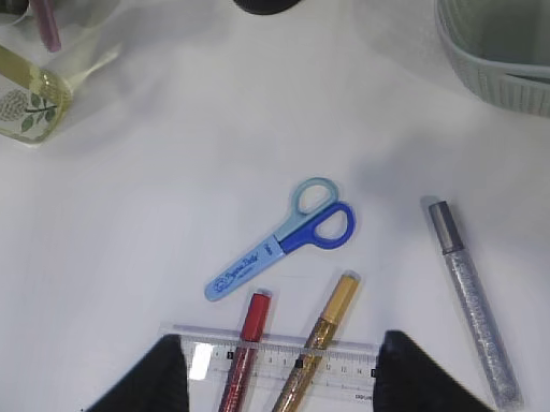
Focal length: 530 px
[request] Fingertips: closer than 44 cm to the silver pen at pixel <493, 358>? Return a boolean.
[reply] true
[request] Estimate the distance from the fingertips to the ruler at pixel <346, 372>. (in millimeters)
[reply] 229
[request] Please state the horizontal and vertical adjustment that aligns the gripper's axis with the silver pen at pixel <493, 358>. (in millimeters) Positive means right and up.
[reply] (128, -120)
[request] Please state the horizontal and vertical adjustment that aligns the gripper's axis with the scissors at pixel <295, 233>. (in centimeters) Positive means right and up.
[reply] (1.7, -7.7)
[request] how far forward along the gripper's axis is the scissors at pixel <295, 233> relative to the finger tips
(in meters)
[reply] 0.237
